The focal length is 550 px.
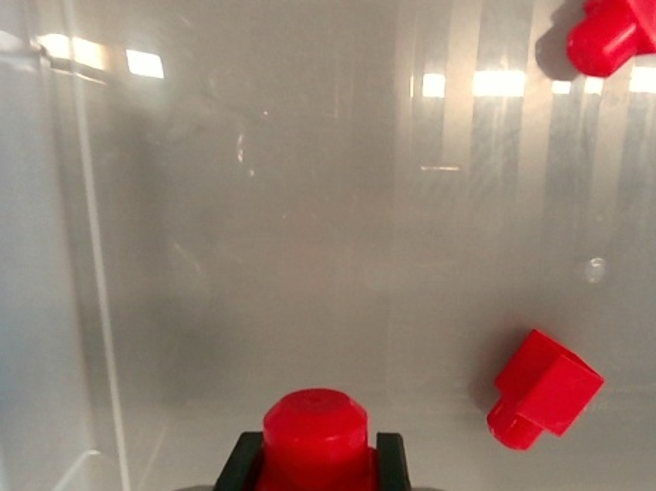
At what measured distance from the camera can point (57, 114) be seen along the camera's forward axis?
0.246m

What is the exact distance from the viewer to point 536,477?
0.308 metres

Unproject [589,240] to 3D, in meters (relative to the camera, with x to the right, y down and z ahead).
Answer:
(0.134, -0.003, 0.274)

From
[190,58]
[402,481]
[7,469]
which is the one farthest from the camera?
[7,469]

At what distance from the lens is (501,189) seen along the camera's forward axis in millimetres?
265

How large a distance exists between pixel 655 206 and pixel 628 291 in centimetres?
4.6

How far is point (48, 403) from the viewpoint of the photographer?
279 mm

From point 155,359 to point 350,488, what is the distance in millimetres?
172

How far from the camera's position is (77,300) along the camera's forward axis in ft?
0.874

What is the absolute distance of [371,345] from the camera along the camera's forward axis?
0.281 m

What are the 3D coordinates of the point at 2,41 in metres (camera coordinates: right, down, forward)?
(-0.135, -0.084, 0.239)

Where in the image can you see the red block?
(310, 478)

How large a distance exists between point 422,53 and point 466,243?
91 millimetres

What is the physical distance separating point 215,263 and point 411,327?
10.3cm

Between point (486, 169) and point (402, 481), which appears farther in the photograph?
point (486, 169)

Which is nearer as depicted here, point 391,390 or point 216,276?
point 216,276

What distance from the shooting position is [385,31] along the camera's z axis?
0.245 m

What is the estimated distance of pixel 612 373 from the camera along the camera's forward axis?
29.5 cm
